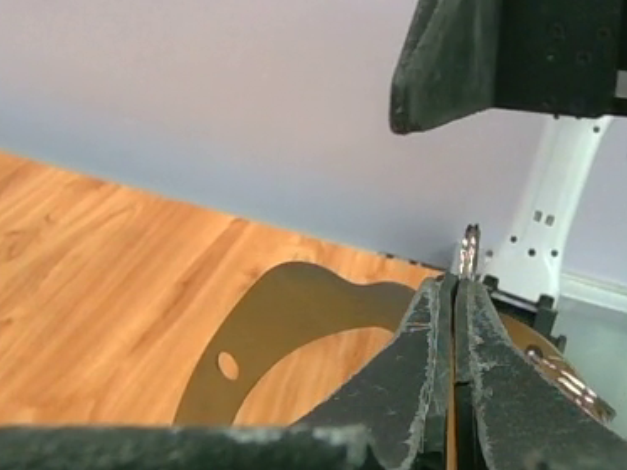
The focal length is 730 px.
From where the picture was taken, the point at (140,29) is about 89.0 cm away.
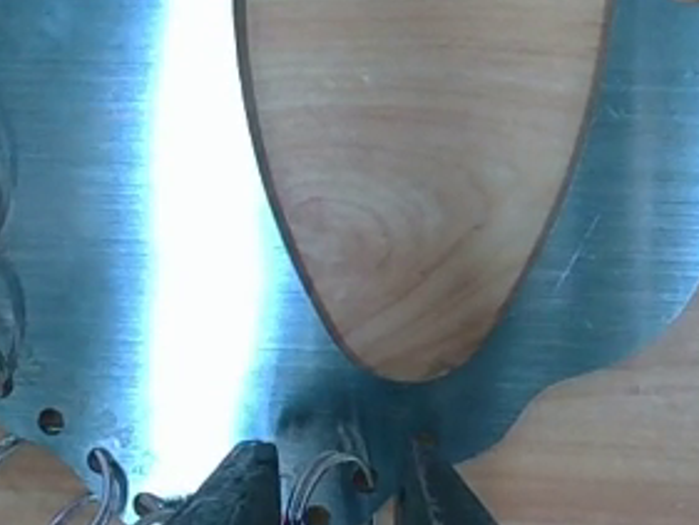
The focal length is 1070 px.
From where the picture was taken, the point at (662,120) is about 14.6 cm away.
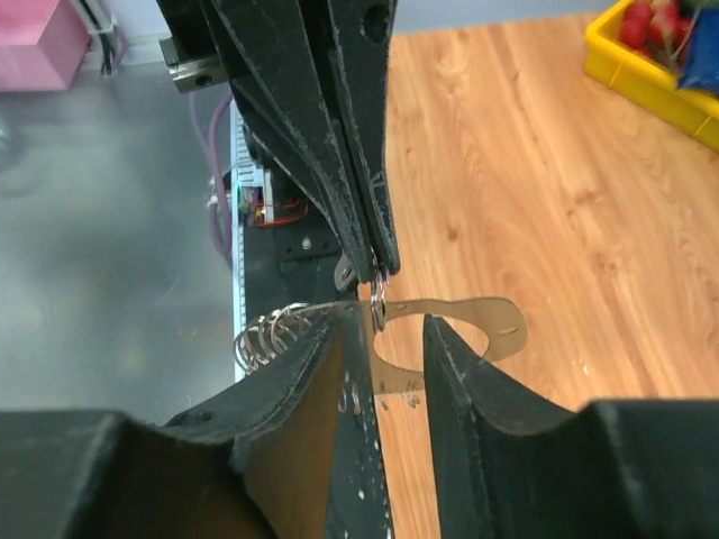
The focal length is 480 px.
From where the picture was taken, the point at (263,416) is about 7.4 cm away.
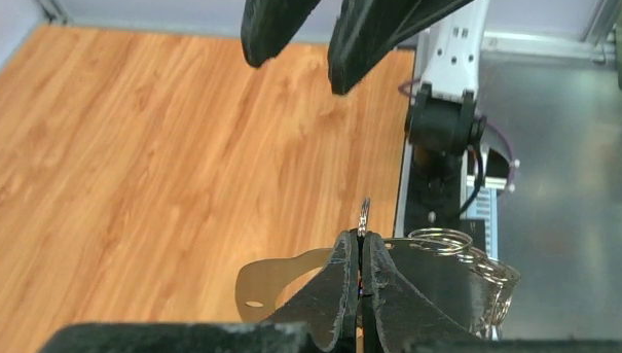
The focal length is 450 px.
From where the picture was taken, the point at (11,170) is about 70.1 cm away.
